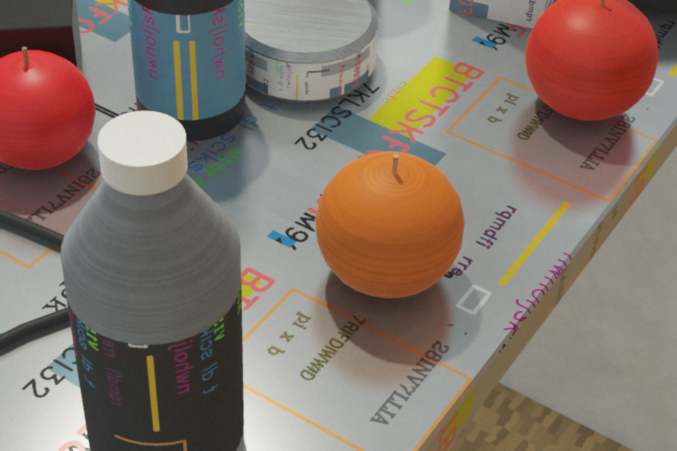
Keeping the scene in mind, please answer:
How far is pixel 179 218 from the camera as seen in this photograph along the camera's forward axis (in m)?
0.460

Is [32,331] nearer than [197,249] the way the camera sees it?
No

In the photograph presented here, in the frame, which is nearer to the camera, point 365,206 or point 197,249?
point 197,249

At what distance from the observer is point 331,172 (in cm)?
70.4

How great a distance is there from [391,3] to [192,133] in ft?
0.596

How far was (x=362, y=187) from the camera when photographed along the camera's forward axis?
601 mm

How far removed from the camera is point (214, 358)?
49.4cm

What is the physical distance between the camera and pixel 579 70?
70.1 centimetres

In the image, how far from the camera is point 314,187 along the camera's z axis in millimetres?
695

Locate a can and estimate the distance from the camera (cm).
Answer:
[309, 47], 72.7 cm

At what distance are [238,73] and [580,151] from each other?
0.193 m

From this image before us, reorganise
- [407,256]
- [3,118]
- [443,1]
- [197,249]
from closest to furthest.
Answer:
[197,249] < [407,256] < [3,118] < [443,1]

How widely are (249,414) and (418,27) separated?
317mm

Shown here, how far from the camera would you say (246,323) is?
62.2 cm

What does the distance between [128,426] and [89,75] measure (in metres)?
0.307

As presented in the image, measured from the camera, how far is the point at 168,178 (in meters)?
0.448

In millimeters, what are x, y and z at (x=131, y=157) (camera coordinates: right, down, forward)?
(-70, -23, 443)

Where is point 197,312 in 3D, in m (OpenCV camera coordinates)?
(-0.051, 0.031, 0.471)
